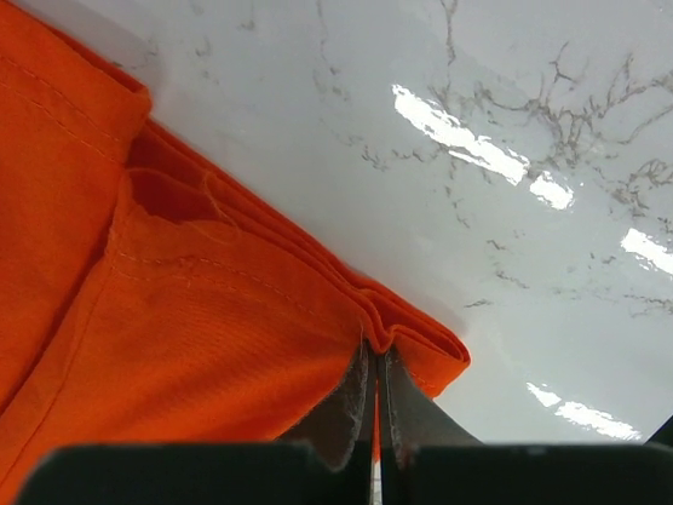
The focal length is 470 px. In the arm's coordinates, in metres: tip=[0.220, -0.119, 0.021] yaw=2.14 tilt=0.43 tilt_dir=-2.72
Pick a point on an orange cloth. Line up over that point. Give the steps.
Orange cloth: pixel (170, 308)
Where the gripper would land: (375, 337)
Error right in the image ≈ -0.063 m
Error up in the image ≈ 0.017 m
Image right, in the arm's axes = (cos(yaw), sin(yaw)) = (cos(2.14), sin(2.14)) = (-0.539, 0.842)
Image up, in the arm's axes = (-sin(yaw), cos(yaw)) = (-0.842, -0.539)
Move = error right × image right + error up × image up = -0.063 × (-0.539, 0.842) + 0.017 × (-0.842, -0.539) = (0.020, -0.062) m
Goal = tip + move = (0.220, -0.119) + (0.020, -0.062) = (0.240, -0.181) m
Length of the move = √(0.020² + (-0.062)²) = 0.065 m
Already lined up (within 0.02 m)? 0.065 ≥ 0.02, so no
